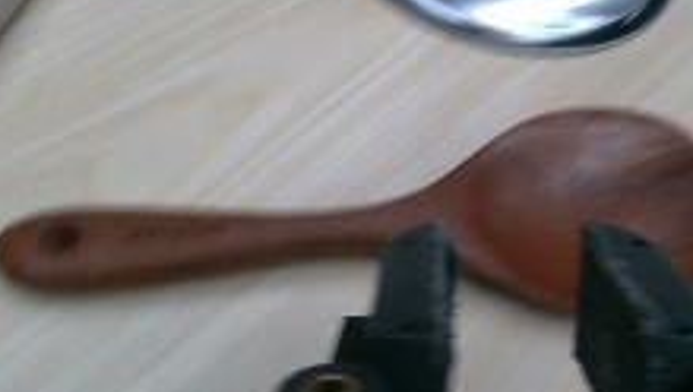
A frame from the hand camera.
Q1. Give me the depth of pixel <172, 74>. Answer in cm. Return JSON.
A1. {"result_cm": 24.0}

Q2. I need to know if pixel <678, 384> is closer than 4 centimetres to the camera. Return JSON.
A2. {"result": false}

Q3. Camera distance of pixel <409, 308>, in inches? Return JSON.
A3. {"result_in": 3.3}

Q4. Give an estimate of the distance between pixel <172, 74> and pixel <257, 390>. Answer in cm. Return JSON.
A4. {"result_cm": 11.2}

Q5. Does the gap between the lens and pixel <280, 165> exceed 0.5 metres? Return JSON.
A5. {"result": false}

